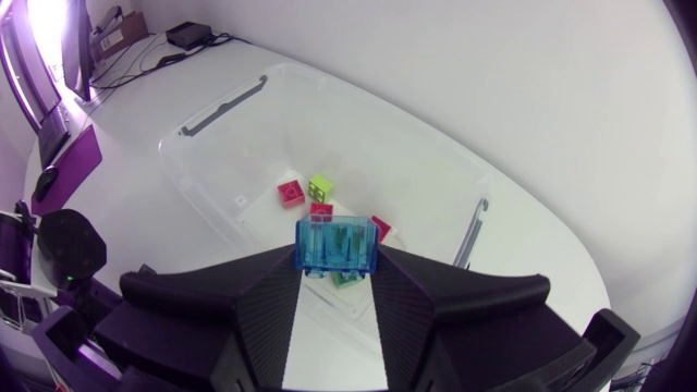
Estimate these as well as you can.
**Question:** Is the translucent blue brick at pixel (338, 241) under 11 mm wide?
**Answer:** No.

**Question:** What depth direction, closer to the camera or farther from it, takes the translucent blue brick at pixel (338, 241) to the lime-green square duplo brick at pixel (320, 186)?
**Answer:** Farther.

